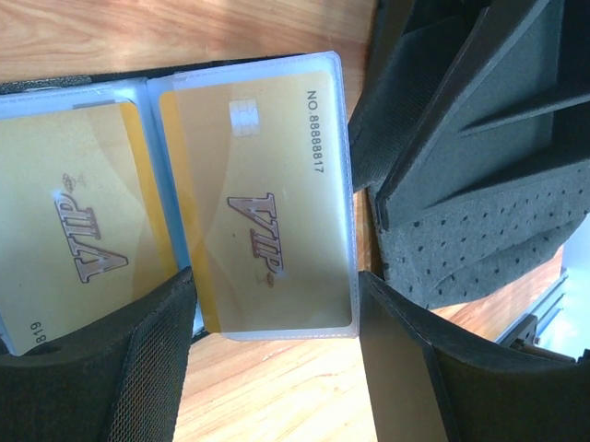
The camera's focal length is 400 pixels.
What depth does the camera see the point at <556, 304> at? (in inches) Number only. 26.5
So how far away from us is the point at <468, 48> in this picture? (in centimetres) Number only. 12.3
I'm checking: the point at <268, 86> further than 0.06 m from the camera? yes
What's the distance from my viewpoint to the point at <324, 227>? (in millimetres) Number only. 132
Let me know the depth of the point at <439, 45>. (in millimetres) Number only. 152
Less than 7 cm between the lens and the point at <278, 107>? no
